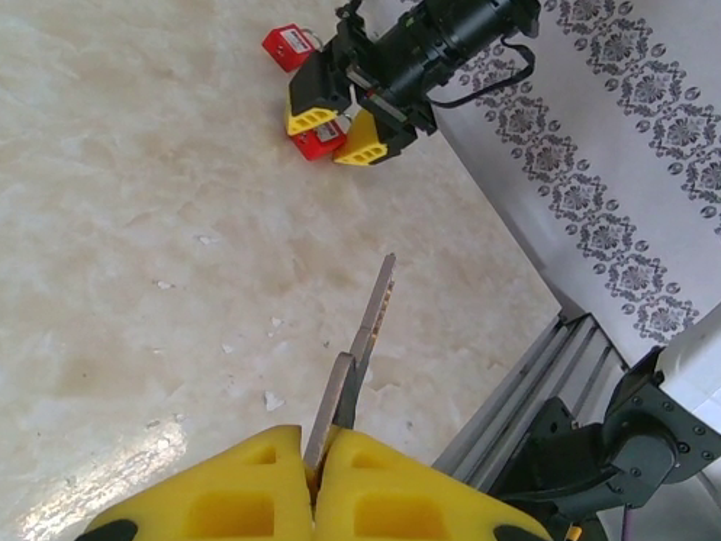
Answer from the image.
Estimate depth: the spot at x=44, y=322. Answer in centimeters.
28 cm or so.
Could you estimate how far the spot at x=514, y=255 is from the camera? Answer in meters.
I'd estimate 0.70 m.
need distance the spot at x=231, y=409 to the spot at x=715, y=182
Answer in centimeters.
Best guess: 59 cm.
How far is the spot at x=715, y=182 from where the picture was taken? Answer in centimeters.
Its depth is about 65 cm.
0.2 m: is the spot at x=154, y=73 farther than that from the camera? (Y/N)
Y
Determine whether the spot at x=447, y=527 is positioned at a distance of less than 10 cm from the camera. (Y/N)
Y
